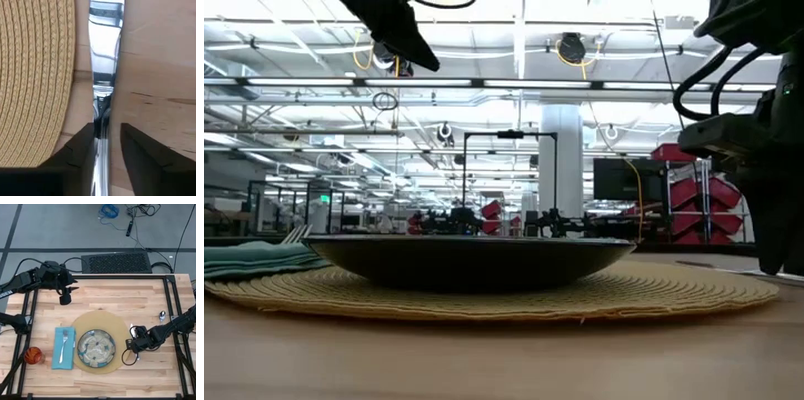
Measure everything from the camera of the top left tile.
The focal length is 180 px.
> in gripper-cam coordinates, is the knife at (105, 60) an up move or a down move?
up
